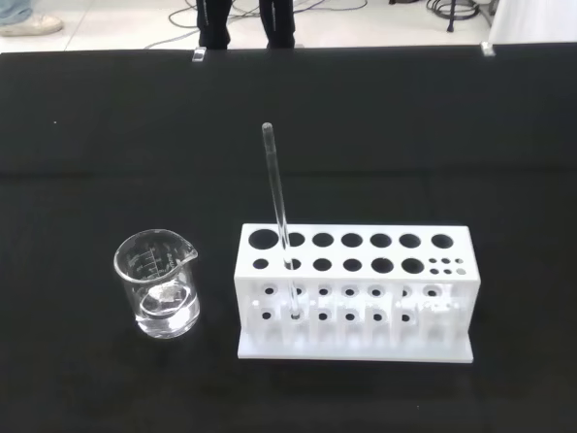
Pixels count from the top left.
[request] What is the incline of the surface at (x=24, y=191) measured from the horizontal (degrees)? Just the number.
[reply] 0
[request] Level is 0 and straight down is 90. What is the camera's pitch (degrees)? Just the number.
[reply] 44
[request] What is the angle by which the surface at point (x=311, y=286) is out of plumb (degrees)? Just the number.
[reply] 10
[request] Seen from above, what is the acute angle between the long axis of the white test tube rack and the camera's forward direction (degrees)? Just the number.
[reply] 84
